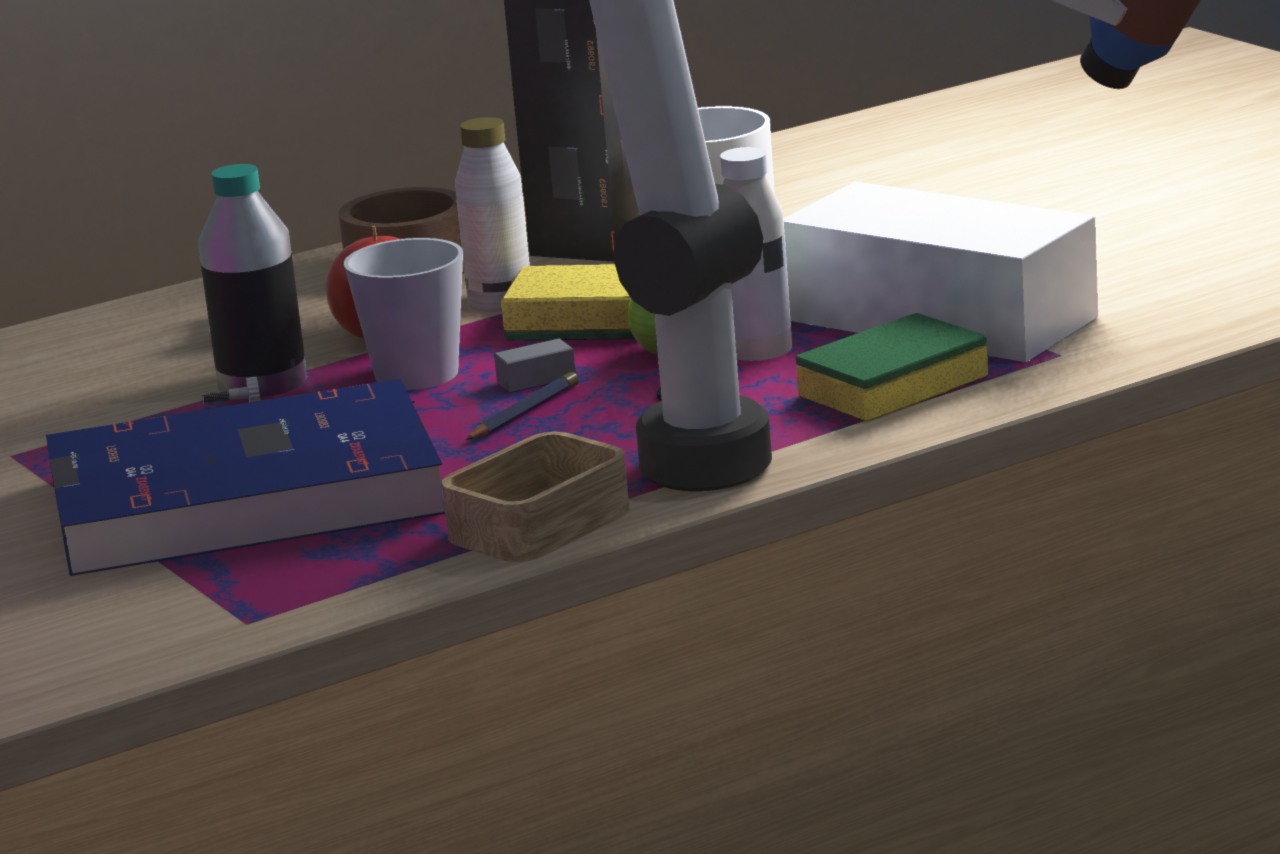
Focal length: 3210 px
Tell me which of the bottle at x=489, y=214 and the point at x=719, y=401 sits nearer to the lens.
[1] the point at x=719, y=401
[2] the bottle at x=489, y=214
1
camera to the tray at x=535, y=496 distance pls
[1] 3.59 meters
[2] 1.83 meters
2
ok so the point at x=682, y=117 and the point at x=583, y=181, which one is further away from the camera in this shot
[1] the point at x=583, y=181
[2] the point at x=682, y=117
1
